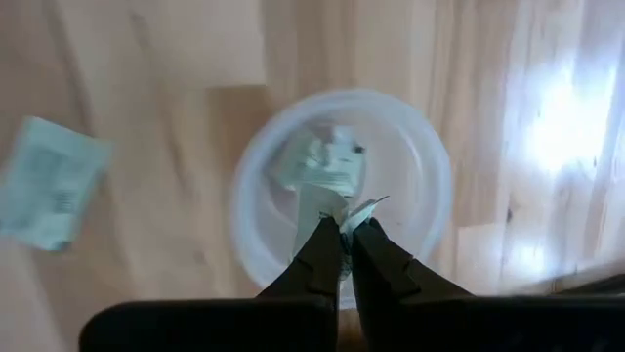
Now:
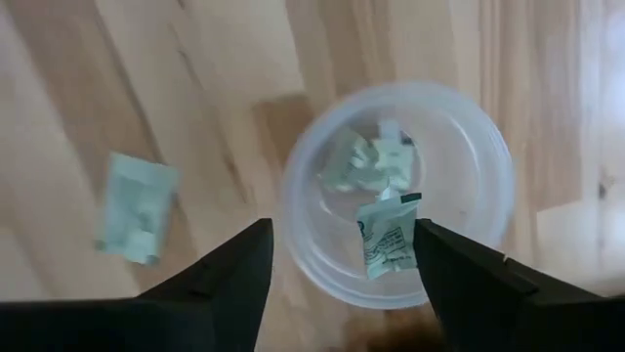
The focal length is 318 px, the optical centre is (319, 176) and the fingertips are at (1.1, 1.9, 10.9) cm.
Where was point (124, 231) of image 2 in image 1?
[32, 211]
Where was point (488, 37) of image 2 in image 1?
[439, 62]
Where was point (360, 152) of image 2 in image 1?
[315, 153]
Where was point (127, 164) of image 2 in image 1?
[45, 131]
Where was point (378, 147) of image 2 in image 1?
[330, 151]
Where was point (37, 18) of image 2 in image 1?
out of view
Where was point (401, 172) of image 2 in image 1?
[349, 179]
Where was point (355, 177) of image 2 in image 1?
[306, 178]
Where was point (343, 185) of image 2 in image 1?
[293, 184]
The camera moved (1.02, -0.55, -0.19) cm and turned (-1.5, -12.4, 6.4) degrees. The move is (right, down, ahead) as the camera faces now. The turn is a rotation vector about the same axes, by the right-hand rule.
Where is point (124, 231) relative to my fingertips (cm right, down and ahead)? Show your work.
Same point in image 1: (32, 211)
Lens distortion: small, but the parallax is too slight for a reliable depth
Depth by eye ≈ 17.7 cm
Right of the camera ≈ -11.0 cm
Down from the camera ≈ 3.1 cm
From the fingertips = (right, down, depth) − fingertips = (-11.0, 3.1, 17.7) − (1.1, 1.9, 10.9) = (-12.1, 1.2, 6.8) cm
Is that point where the fingertips would close? no
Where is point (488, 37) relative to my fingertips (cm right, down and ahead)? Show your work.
Same point in image 1: (439, 62)
Lens distortion: small, but the parallax is too slight for a reliable depth
Depth by eye ≈ 17.2 cm
Right of the camera ≈ 9.3 cm
Down from the camera ≈ -7.6 cm
From the fingertips = (right, down, depth) − fingertips = (9.3, -7.6, 17.2) − (1.1, 1.9, 10.9) = (8.2, -9.5, 6.3) cm
Is that point where the fingertips would close? no
